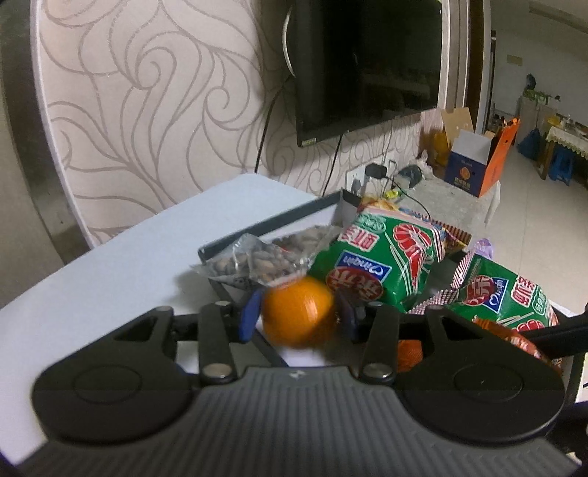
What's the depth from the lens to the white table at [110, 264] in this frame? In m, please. around 0.265 meters
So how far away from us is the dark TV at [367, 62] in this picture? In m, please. around 0.606 meters
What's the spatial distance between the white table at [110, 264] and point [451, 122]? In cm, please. around 142.3 centimeters
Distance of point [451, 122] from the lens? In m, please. around 1.132 meters
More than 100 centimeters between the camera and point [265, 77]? nope
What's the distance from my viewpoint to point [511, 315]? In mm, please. around 117 millimeters
